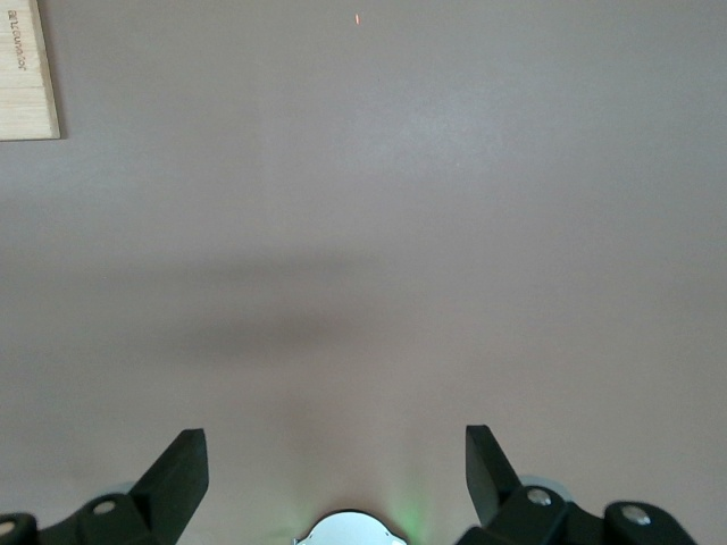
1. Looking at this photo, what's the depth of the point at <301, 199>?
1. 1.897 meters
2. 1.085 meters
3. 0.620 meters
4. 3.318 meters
3
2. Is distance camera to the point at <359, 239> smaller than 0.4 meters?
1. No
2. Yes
1
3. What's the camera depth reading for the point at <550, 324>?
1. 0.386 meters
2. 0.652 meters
2
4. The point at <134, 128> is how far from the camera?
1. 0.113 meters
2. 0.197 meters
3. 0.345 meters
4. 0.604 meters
4
